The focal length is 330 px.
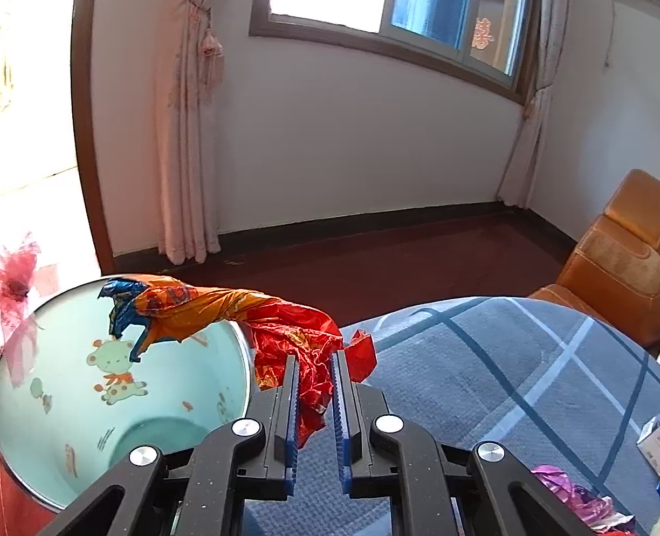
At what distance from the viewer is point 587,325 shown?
0.306m

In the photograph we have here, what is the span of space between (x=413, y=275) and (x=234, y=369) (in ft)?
4.344

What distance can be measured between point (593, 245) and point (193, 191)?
1254mm

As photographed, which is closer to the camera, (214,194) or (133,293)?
(133,293)

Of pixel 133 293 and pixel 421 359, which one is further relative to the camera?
pixel 421 359

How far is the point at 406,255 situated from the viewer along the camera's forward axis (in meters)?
1.620

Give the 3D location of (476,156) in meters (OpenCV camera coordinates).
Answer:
(0.911, -0.692, 1.834)

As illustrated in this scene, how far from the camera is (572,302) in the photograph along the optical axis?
2.544 ft

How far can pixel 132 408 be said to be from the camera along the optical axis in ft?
1.119

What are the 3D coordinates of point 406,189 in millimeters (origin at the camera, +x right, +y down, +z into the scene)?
(405, -412, 1685)

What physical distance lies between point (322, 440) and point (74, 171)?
9.203ft

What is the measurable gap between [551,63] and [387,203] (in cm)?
160.5

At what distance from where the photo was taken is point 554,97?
1733mm

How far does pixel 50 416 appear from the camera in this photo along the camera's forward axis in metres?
0.208

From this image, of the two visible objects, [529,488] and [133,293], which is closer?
[529,488]

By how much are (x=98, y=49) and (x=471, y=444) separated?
1148 millimetres

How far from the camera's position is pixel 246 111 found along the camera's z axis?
102.5cm

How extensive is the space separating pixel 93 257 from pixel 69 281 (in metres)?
0.178

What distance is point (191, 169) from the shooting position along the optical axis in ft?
2.941

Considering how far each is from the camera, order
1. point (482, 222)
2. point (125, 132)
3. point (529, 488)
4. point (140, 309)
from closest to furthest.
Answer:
1. point (529, 488)
2. point (140, 309)
3. point (125, 132)
4. point (482, 222)

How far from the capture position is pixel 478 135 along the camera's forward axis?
1735mm

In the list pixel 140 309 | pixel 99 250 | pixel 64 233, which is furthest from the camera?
pixel 64 233

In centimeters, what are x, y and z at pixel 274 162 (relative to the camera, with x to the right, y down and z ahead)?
(-20.7, -40.0, 120.5)
